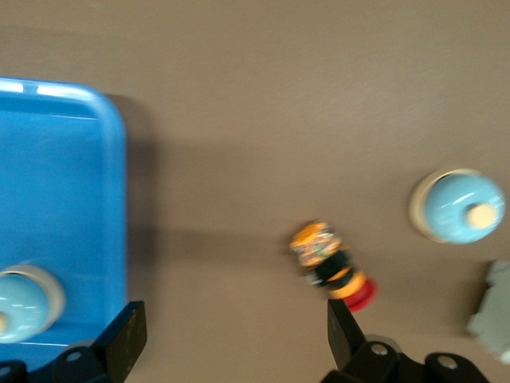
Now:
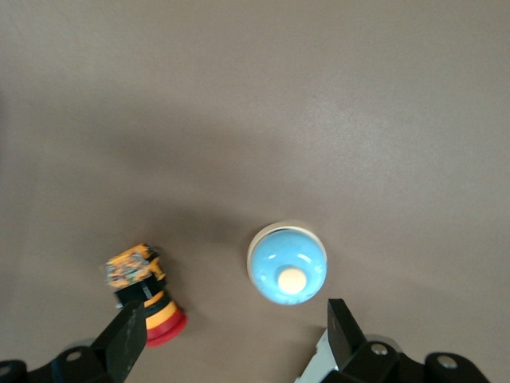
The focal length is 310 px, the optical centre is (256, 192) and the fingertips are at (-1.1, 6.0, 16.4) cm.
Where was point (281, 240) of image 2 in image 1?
[454, 185]
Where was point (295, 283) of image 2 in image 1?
[484, 218]
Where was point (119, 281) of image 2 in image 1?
[313, 258]
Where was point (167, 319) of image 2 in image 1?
[362, 286]
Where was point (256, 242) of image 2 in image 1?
[421, 194]
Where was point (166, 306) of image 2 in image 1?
[357, 274]
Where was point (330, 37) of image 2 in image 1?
out of view
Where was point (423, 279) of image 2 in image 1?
out of view
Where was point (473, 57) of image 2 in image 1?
out of view
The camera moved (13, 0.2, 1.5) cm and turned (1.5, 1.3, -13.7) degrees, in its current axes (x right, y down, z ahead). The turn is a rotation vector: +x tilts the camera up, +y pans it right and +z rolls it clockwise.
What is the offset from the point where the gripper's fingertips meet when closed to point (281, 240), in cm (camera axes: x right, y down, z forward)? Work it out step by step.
Same point in image 1: (454, 185)
Lens distortion: small
Without the rotation = (454, 185) rotated by (-1.5, -1.3, 13.7) degrees = (440, 239)
Parallax in x = 440 - 281 = 159 px
Pixels from centre = 440 - 256 = 184 px
Depth = (focal length * move right - pixels from centre * move ahead) / parallax = (310 * 13 - 184 * 1.5) / 159 = (4030 - 276) / 159 = 3754 / 159 = 23.6 cm
Right of the camera = (x - centre x) * depth / focal length = (281 - 256) * 23.6 / 310 = 1.9 cm
Down from the camera = (y - centre y) * depth / focal length = (240 - 192) * 23.6 / 310 = 3.7 cm
Offset = (right, down, depth) - fingertips = (1.9, 3.7, 23.6) - (-1.1, 6.0, 16.4) = (3.0, -2.3, 7.2) cm
Would closing now pinch that exact spot? no
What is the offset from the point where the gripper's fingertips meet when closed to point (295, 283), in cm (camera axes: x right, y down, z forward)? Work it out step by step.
Same point in image 1: (484, 218)
Lens distortion: small
Without the rotation = (484, 218) rotated by (-1.5, -1.3, 13.7) degrees = (461, 278)
Parallax in x = 461 - 295 = 166 px
Pixels from centre = 461 - 256 = 205 px
Depth = (focal length * move right - pixels from centre * move ahead) / parallax = (310 * 13 - 205 * 1.5) / 166 = (4030 - 307.5) / 166 = 3722.5 / 166 = 22.4 cm
Right of the camera = (x - centre x) * depth / focal length = (295 - 256) * 22.4 / 310 = 2.8 cm
Down from the camera = (y - centre y) * depth / focal length = (283 - 192) * 22.4 / 310 = 6.6 cm
Offset = (right, down, depth) - fingertips = (2.8, 6.6, 22.4) - (-1.1, 6.0, 16.4) = (3.9, 0.6, 6.0) cm
Would closing now pinch that exact spot? no
